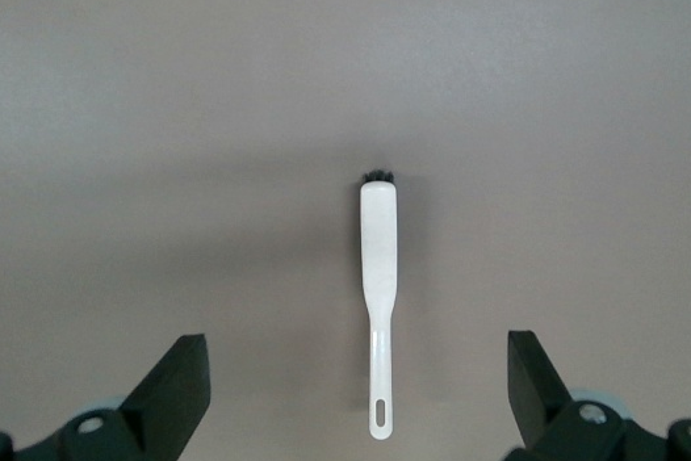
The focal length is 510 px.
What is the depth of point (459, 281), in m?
0.611
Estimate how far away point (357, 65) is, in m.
0.577
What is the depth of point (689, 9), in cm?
57.2
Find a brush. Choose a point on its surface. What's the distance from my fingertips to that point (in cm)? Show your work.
Where the fingertips would meet: at (358, 340), depth ~ 16.4 cm
Brush: at (378, 196), depth ~ 54.9 cm
Forward = object depth - fingertip depth = 54.9 - 16.4 = 38.5 cm
Right of the fingertips ~ -0.3 cm
Down from the fingertips ~ -1.6 cm
Straight-line distance = sqrt(forward**2 + right**2 + down**2) = sqrt(38.5**2 + (-0.3)**2 + (-1.6)**2) = 38.5 cm
